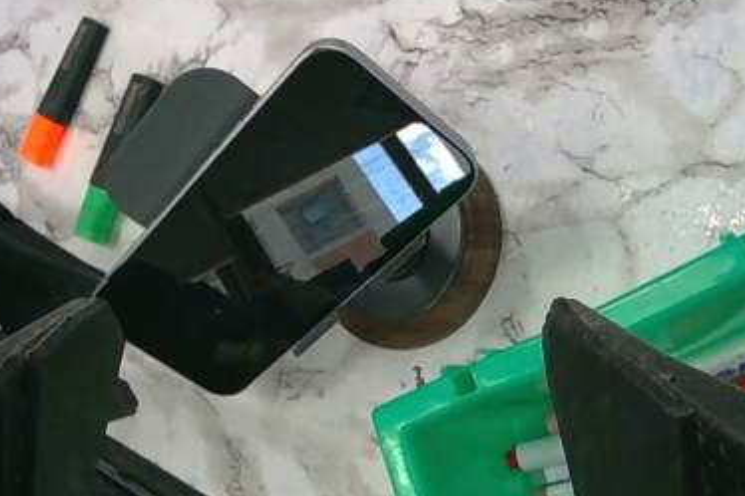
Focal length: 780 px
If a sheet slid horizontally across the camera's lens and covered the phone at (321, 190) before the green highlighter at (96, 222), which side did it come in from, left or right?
Right.
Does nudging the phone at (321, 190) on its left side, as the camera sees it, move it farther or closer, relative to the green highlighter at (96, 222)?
Farther.
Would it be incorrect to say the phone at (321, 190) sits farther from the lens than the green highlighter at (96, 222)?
Yes.
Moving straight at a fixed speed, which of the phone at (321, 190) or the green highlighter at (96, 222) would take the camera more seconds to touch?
The green highlighter.
